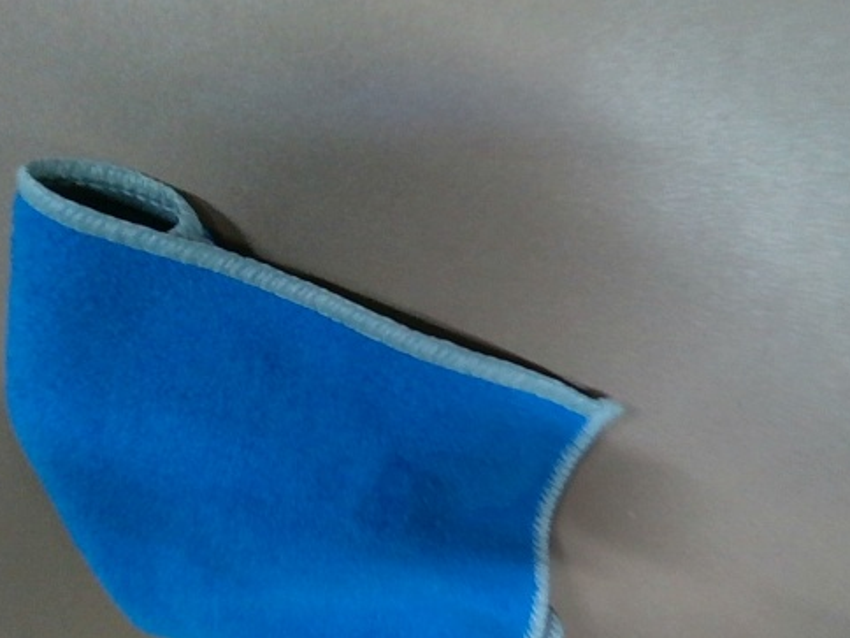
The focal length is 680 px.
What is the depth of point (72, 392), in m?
0.192
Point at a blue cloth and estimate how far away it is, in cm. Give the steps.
Position in the image: (308, 487)
Edges: (7, 335), (547, 598)
Size in pixels = sqrt((547 - 7)^2 + (598 - 335)^2) = 601 px
Actual size ≈ 17.1 cm
Depth = focal length * actual size / size in pixels = 680 * 17.1 / 601 = 19.3 cm
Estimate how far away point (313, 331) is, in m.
0.180
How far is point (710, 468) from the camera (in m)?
0.193
